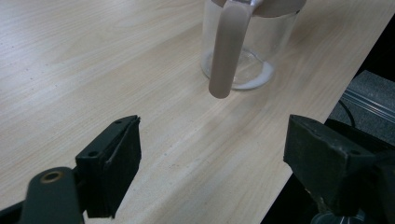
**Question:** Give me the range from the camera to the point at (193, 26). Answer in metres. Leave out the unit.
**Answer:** 0.273

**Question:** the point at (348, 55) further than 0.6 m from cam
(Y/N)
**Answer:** N

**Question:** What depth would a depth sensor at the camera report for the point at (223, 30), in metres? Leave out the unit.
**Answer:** 0.128

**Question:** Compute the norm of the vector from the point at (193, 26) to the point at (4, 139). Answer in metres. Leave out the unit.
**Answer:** 0.231

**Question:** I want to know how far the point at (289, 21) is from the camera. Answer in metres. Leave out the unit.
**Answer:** 0.156

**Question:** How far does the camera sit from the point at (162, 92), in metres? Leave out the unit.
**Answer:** 0.198

